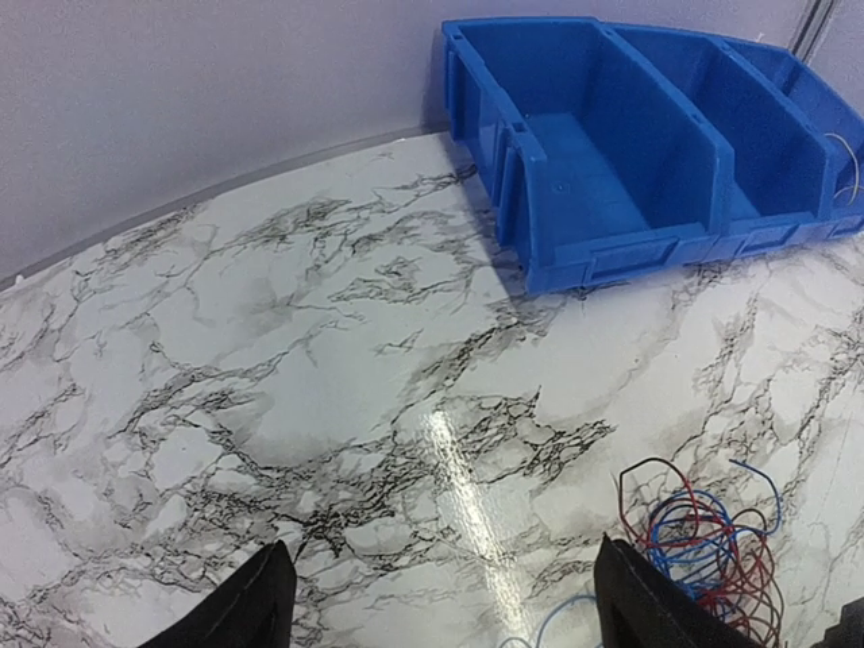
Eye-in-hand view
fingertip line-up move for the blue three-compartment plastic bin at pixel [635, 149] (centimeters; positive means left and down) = -16.5, -8.7
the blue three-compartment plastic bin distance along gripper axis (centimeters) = 31.9
